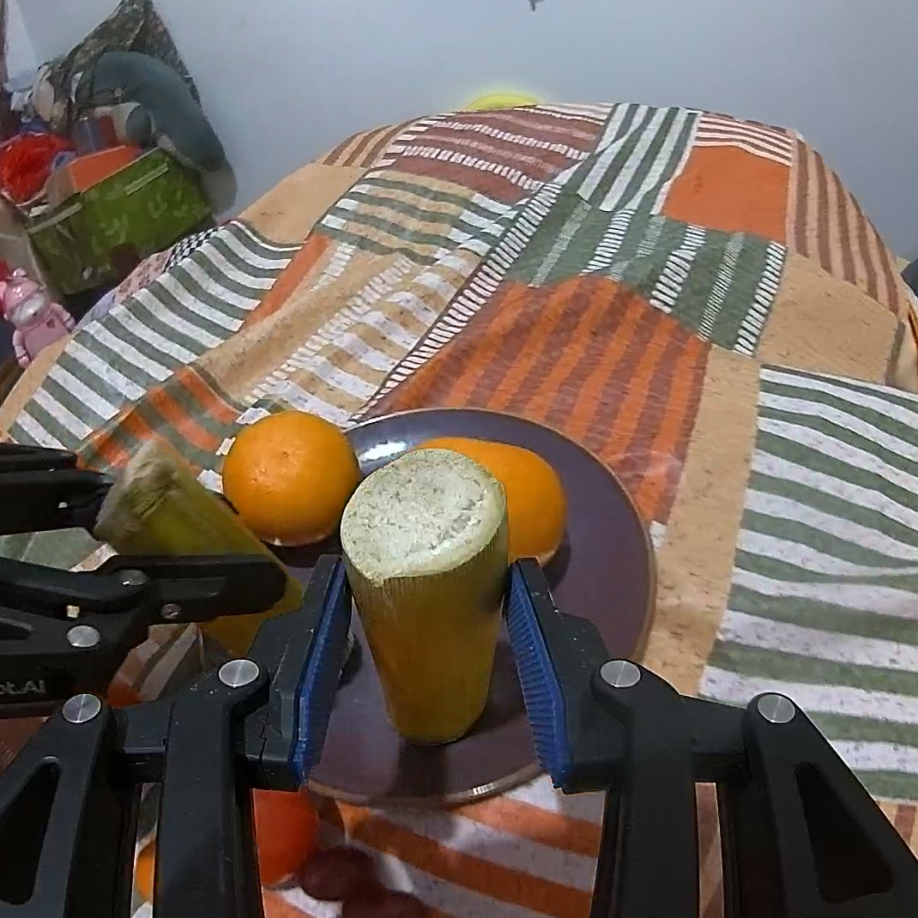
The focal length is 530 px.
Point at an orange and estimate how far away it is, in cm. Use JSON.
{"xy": [535, 501], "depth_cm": 17.6}
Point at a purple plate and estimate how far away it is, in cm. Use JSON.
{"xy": [602, 567], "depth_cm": 19.8}
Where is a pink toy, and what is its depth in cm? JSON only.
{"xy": [40, 319], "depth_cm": 78.2}
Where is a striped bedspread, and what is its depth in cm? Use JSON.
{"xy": [669, 288], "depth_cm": 32.8}
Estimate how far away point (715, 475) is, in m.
0.226
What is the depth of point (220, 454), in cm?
30.9
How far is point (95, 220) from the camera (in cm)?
113.9
